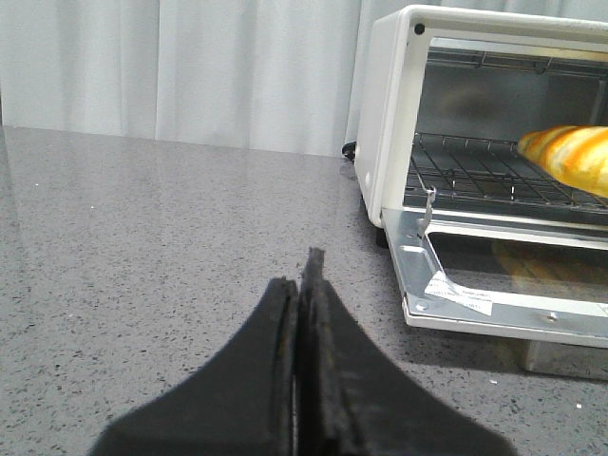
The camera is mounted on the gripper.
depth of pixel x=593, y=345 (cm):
25.9
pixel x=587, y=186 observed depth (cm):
37.1
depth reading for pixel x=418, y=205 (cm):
42.3
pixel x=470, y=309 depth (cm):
26.9
